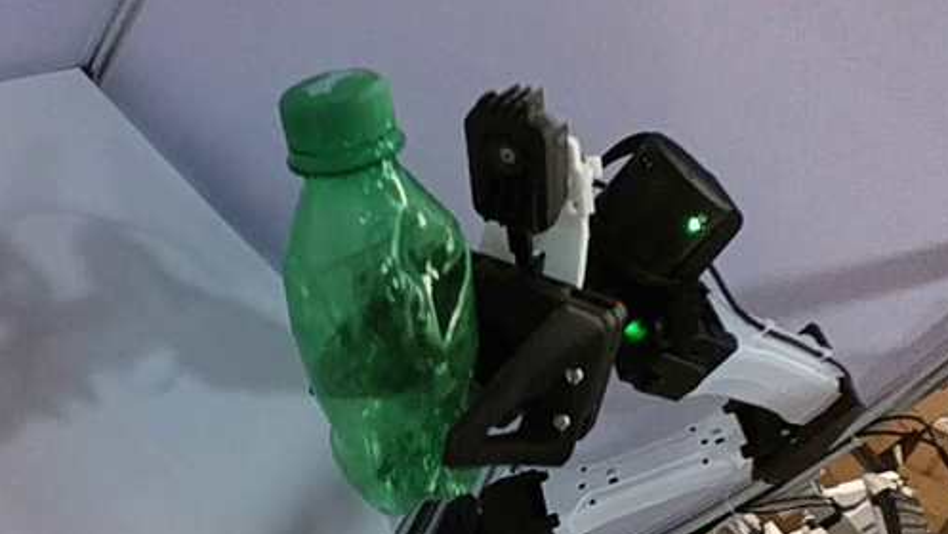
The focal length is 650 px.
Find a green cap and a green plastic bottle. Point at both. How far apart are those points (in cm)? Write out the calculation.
Green cap: at (340, 119), depth ~ 15.4 cm
Green plastic bottle: at (378, 271), depth ~ 17.0 cm
Gap across the image ~ 3.8 cm
Depth gap = 17.0 - 15.4 = 1.6 cm
Total distance = sqrt(gap across the image**2 + depth gap**2) = sqrt(3.8**2 + 1.6**2) = 4.1 cm
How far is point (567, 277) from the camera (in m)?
0.26
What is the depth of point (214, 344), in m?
0.65
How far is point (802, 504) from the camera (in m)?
0.67
